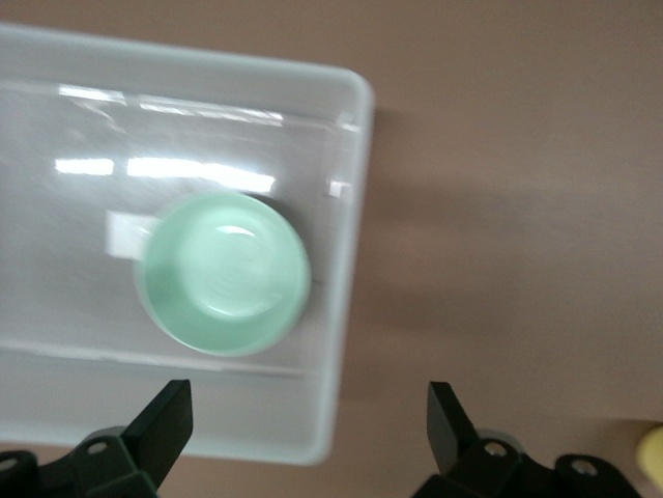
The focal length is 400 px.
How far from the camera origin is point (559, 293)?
1.155 feet

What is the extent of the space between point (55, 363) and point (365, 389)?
260 mm

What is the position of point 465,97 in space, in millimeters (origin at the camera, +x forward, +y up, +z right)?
(322, 126, 106)

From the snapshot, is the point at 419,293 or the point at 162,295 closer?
the point at 162,295

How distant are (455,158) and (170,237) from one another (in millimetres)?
238

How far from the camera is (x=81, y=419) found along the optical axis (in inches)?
10.47

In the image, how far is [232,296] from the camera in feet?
1.11

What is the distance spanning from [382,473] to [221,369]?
17.8 centimetres

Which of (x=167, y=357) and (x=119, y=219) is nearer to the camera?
(x=119, y=219)

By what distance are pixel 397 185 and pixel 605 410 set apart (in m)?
0.29

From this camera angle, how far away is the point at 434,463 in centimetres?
37.1

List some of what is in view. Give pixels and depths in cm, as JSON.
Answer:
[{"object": "bowl", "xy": [224, 273], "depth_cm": 33.3}]

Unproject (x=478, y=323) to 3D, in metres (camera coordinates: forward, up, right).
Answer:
(0.352, -0.061, 0.126)

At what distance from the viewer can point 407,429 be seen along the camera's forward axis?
0.36 metres

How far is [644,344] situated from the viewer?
0.36m

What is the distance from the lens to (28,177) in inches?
12.30

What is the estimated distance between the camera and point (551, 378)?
364 mm
